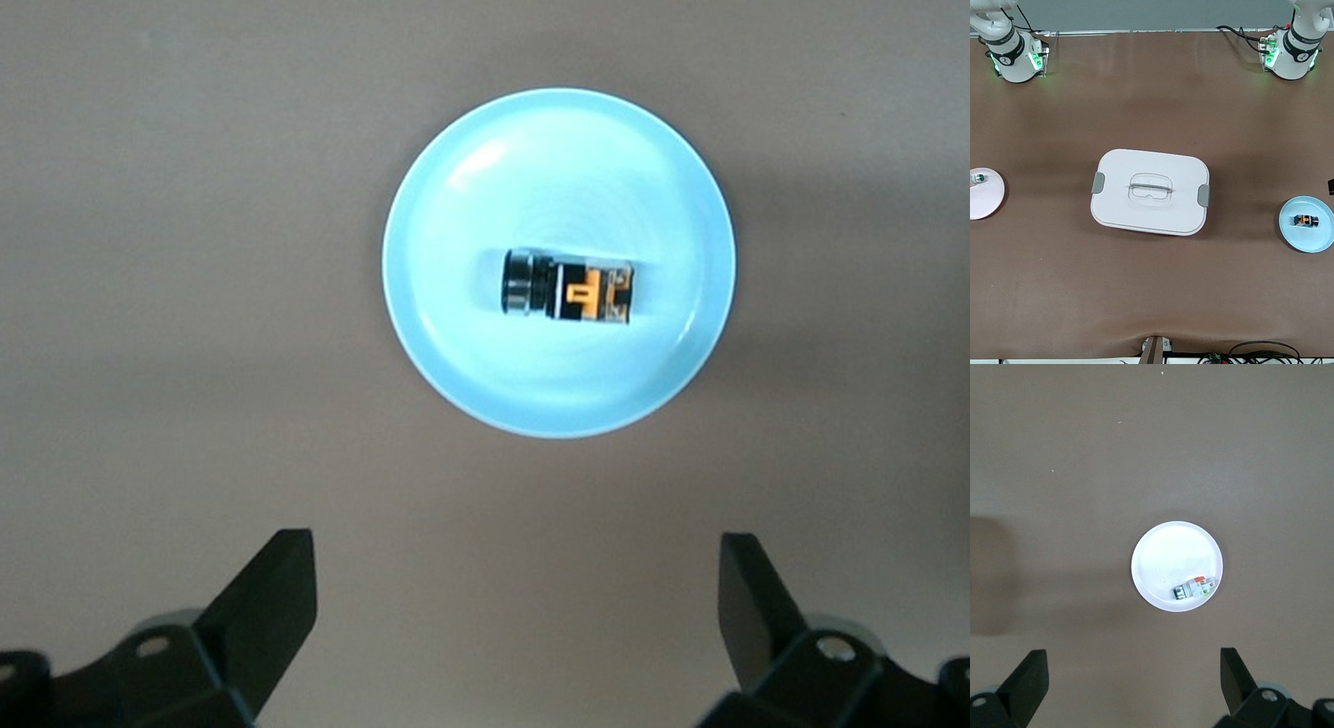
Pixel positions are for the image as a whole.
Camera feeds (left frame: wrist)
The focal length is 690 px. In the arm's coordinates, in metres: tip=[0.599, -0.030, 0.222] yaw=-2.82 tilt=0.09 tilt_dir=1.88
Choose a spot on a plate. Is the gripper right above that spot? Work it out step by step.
Plate: pixel (519, 178)
Spot straight below the gripper: (542, 349)
Error right in the image ~ -0.010 m
Error up in the image ~ 0.095 m
Image right, in the arm's axes = (cos(yaw), sin(yaw)) = (cos(-2.82), sin(-2.82)) = (-0.949, -0.316)
Image up, in the arm's axes = (-sin(yaw), cos(yaw)) = (0.316, -0.949)
Move = error right * image right + error up * image up = -0.010 * (-0.949, -0.316) + 0.095 * (0.316, -0.949) = (0.040, -0.087) m
New position = tip + move = (0.599, -0.030) + (0.040, -0.087) = (0.639, -0.117) m
Distance to move = sqrt(0.040**2 + (-0.087)**2) = 0.096 m
Lined up (within 0.02 m)? 0.096 >= 0.02, so no
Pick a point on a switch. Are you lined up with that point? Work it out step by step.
Switch: pixel (569, 288)
Spot straight below the gripper: (542, 349)
Error right in the image ~ 0.015 m
Error up in the image ~ 0.040 m
Image right, in the arm's axes = (cos(yaw), sin(yaw)) = (cos(-2.82), sin(-2.82)) = (-0.949, -0.316)
Image up, in the arm's axes = (-sin(yaw), cos(yaw)) = (0.316, -0.949)
Move = error right * image right + error up * image up = 0.015 * (-0.949, -0.316) + 0.040 * (0.316, -0.949) = (-0.002, -0.043) m
New position = tip + move = (0.599, -0.030) + (-0.002, -0.043) = (0.597, -0.073) m
Distance to move = sqrt((-0.002)**2 + (-0.043)**2) = 0.043 m
Lined up (within 0.02 m)? 0.043 >= 0.02, so no
